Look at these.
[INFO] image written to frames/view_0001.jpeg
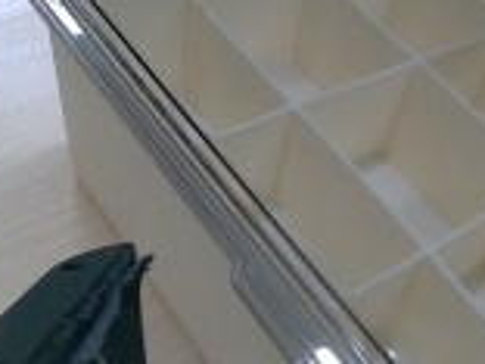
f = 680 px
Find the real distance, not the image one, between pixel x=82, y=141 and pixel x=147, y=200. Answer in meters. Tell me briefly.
Around 0.044 meters.
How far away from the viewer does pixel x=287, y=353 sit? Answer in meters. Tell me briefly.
Maybe 0.127 meters.
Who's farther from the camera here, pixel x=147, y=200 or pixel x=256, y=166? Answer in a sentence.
That's pixel x=256, y=166.
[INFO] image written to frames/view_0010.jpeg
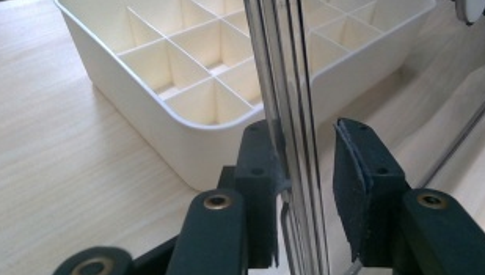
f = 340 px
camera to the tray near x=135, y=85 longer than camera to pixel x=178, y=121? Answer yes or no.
yes
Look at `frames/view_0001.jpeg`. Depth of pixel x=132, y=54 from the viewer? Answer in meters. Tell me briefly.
Roughly 0.170 meters from the viewpoint.
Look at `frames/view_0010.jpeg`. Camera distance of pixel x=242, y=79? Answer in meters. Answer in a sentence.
I'd estimate 0.277 meters.
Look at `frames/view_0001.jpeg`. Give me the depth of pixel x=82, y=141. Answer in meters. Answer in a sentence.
The depth is 0.222 meters.
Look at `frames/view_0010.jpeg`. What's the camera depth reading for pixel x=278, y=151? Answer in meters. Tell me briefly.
Close to 0.085 meters.
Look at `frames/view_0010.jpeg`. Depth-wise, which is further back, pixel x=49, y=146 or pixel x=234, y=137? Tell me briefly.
pixel x=49, y=146
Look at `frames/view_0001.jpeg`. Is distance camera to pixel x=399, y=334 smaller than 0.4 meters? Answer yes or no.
yes
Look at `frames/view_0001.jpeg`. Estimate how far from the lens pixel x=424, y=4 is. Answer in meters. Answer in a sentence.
It's about 0.301 meters away.
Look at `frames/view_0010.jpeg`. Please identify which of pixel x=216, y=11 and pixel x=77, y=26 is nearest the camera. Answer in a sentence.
Pixel x=77, y=26 is nearer.
